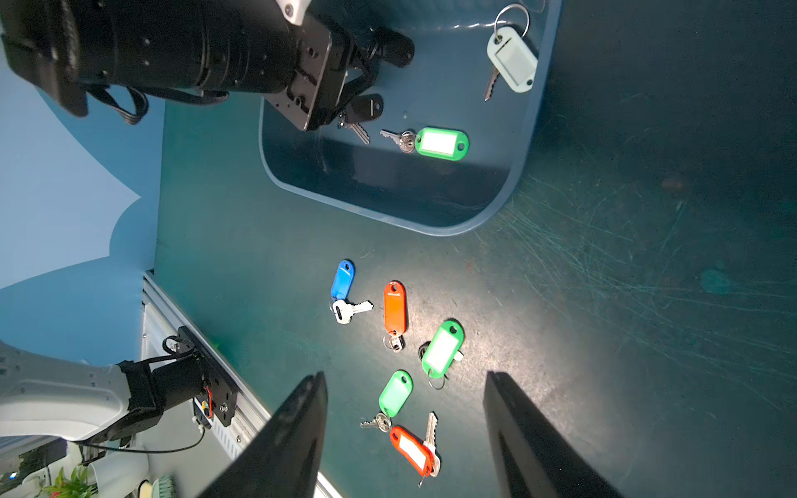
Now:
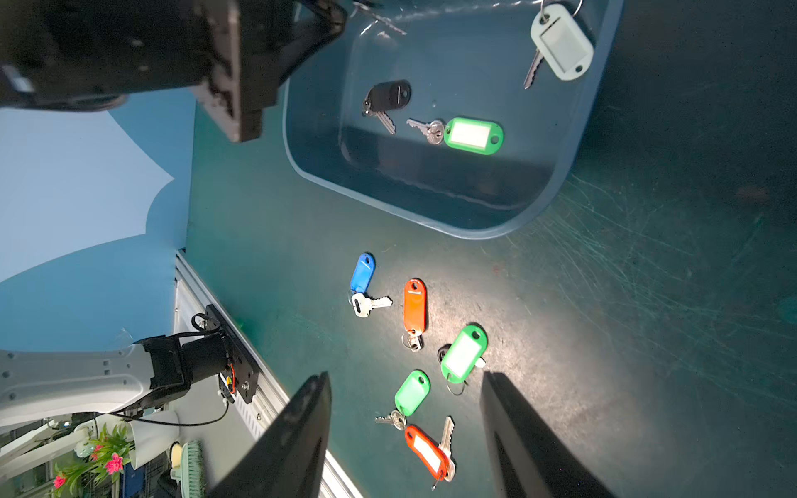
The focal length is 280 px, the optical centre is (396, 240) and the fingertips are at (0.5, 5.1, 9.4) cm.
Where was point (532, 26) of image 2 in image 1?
[488, 46]
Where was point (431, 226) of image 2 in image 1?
[406, 227]
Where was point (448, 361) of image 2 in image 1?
[428, 357]
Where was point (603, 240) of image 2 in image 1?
[559, 232]
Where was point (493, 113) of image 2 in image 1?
[458, 122]
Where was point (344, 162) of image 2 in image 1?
[320, 172]
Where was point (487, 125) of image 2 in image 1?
[454, 133]
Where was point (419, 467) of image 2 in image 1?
[405, 467]
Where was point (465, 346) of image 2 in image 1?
[443, 341]
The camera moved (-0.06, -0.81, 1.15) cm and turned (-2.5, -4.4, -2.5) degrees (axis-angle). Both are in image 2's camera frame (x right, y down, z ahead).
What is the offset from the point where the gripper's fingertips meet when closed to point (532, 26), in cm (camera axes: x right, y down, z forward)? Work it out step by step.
Match in image 1: (488, 46)
Lens distortion: small
With the camera's turn undone = (488, 46) rotated by (2.5, 4.4, 2.5) degrees = (525, 26)
Disparity in x = 525 - 532 = -7 px, too small to triangulate
Depth by eye ~ 18.7 cm
Right of the camera ~ 9.1 cm
Down from the camera ~ -13.3 cm
From the fingertips = (right, down, depth) - fingertips = (9.1, -13.3, 18.7) - (0.5, 5.1, 9.4) = (8.6, -18.4, 9.3) cm
Is that point where the fingertips would close? no
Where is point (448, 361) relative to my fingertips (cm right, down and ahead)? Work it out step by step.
Match in image 1: (428, 357)
Lens distortion: small
With the camera's turn undone = (428, 357) rotated by (2.5, 4.4, 2.5) degrees = (444, 346)
Disparity in y = 346 - 361 = -15 px
Pixels from centre = 346 - 240 = 106 px
Depth = (focal length * move down - pixels from centre * move ahead) / disparity = (280 * (-0.81) - 106 * 1.15) / (-15) = (-226.8 - 121.9) / (-15) = -348.7 / (-15) = 23.2 cm
Right of the camera ~ 4.3 cm
Down from the camera ~ 9.4 cm
From the fingertips = (right, down, depth) - fingertips = (4.3, 9.4, 23.2) - (0.5, 5.1, 9.4) = (3.8, 4.3, 13.8) cm
Is that point where the fingertips would close? no
